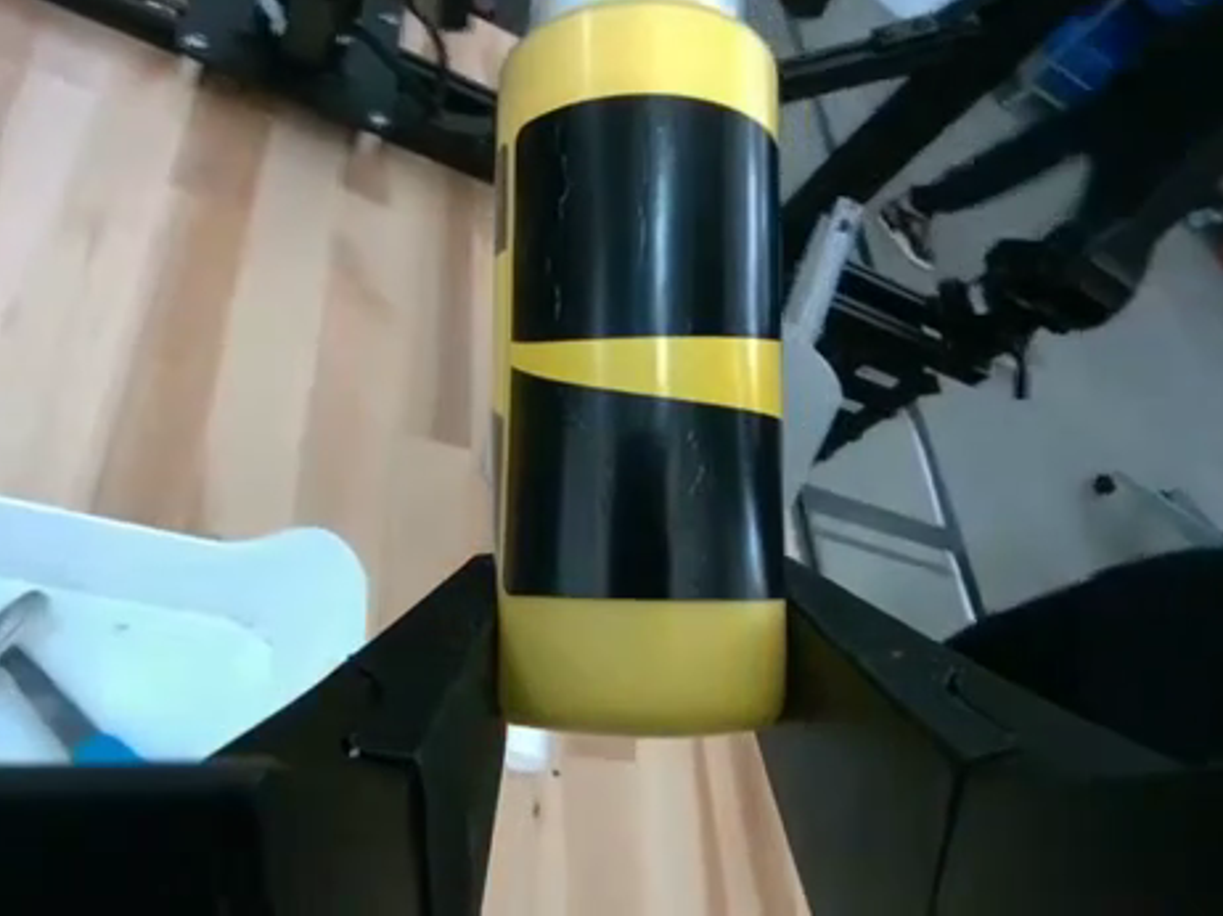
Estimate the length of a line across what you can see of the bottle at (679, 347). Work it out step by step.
Physical span ≈ 2.9 cm
Endpoints: (501, 351), (779, 346)
Apparent span = √((779 - 501)² + (351 - 346)²) = 278 px
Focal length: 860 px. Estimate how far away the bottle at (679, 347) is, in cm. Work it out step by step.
Distance from the camera = focal length · physical span / apparent span = 860 · 2.9 / 278 = 9.0 cm
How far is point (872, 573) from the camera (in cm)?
200.5
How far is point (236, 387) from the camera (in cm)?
40.3
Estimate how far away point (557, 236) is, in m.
0.089
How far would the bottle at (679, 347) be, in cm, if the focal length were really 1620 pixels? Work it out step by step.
Distance from the camera = focal length · physical span / apparent span = 1620 · 2.9 / 278 = 16.9 cm
